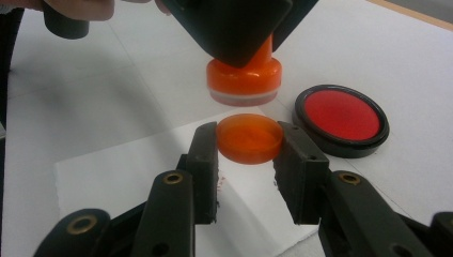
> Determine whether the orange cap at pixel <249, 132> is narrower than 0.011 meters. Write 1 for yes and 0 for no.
0
